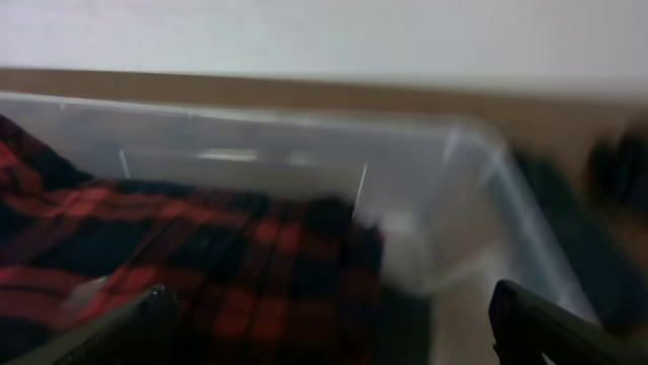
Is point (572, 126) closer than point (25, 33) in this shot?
No

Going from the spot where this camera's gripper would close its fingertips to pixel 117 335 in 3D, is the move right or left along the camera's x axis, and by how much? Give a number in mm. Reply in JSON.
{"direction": "left", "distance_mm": 45}

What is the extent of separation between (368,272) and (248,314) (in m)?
0.093

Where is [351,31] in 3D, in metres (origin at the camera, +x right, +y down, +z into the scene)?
(0.034, -0.202, 0.437)

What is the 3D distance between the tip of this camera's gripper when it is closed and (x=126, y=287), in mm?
109

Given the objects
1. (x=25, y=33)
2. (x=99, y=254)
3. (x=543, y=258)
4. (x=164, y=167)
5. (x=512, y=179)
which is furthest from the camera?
(x=25, y=33)

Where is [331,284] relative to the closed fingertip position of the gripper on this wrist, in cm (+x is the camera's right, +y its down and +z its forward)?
(0.4, 2.4, 9.3)

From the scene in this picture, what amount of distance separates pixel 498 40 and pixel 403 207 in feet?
1.079

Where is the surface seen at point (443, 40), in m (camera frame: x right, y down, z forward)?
(0.169, -0.205, 0.468)

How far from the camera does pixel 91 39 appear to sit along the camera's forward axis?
1.291 ft

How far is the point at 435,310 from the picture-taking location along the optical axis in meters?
0.308

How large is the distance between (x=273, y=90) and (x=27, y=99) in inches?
11.18

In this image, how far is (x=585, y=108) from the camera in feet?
1.825

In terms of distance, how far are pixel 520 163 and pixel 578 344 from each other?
14.72 inches

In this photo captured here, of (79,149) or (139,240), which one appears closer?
(139,240)

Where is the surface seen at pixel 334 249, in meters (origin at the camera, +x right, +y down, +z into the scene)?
(0.006, 0.045, 0.222)

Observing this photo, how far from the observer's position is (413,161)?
278 millimetres

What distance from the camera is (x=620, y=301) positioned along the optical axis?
0.312 meters

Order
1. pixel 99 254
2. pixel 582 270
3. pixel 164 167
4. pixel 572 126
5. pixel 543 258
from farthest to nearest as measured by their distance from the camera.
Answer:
pixel 572 126
pixel 582 270
pixel 164 167
pixel 543 258
pixel 99 254

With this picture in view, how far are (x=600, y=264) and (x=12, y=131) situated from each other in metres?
0.507

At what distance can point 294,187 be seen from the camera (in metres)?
0.290

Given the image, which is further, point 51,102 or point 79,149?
point 79,149

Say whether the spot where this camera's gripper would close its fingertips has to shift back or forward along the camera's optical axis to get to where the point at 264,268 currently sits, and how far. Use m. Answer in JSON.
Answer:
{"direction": "forward", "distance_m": 0.085}

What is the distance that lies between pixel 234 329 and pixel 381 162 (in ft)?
0.581

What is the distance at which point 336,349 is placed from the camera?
0.492 feet

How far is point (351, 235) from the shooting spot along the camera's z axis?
245 mm

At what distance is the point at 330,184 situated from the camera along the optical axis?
0.291 meters
